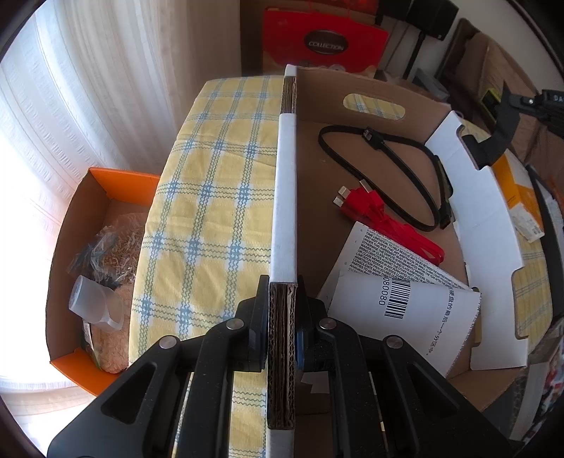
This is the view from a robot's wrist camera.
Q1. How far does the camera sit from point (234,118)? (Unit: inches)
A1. approx. 7.7 inches

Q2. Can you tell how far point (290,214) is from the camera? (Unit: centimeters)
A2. approx. 8.2 centimeters

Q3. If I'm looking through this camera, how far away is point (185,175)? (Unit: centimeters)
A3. approx. 16.2 centimeters

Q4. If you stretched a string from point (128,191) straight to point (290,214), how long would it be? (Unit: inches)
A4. approx. 11.6 inches

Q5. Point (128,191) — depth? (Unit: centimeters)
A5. approx. 26.3 centimeters

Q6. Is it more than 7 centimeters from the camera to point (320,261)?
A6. yes

